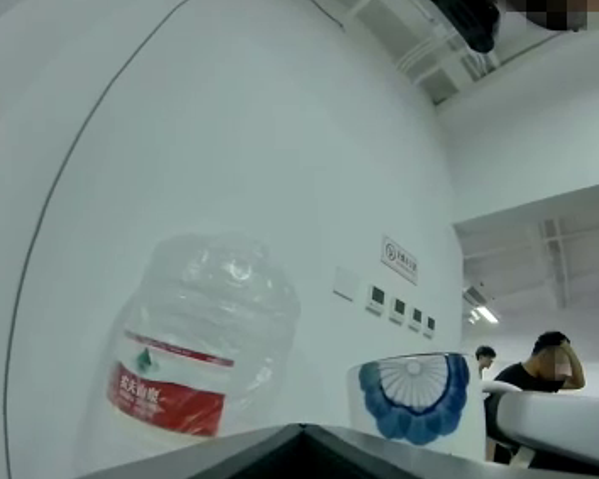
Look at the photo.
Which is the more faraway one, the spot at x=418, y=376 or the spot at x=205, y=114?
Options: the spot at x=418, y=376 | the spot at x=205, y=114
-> the spot at x=205, y=114
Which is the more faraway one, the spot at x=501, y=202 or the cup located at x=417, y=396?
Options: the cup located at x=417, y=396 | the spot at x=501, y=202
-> the spot at x=501, y=202
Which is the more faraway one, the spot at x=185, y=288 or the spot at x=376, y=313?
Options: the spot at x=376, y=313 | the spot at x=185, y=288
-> the spot at x=376, y=313
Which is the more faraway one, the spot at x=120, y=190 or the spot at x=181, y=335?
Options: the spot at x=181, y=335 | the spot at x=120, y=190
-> the spot at x=120, y=190
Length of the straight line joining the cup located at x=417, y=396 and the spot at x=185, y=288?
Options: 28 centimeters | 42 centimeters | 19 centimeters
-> 28 centimeters
